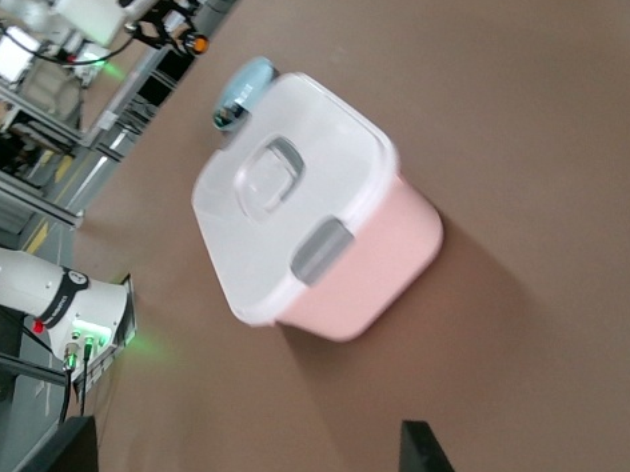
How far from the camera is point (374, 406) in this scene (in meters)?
0.547

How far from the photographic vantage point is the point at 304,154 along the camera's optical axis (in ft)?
1.874

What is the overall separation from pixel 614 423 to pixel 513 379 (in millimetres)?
84

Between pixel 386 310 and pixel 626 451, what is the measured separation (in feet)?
0.881

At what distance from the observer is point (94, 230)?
4.839ft

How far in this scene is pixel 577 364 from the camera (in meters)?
0.431

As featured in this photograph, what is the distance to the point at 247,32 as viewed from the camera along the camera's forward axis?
4.356 feet

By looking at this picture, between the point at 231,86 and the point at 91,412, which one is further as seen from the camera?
the point at 231,86

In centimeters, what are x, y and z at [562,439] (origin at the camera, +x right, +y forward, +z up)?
(19.5, 41.3, -16.1)

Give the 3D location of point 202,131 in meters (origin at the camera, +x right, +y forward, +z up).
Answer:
(-0.273, 1.237, 0.252)

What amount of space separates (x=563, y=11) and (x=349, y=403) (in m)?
0.520

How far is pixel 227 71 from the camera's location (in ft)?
4.267

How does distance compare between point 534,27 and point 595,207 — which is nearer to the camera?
point 595,207

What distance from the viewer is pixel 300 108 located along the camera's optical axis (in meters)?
0.628

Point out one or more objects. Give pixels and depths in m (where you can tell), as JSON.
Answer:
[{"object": "orange switch", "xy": [202, 43]}, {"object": "blue plate", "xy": [246, 87], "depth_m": 1.131}]

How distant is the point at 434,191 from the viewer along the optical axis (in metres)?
0.631

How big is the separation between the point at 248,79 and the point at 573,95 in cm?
74.7

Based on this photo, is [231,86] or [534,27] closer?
[534,27]
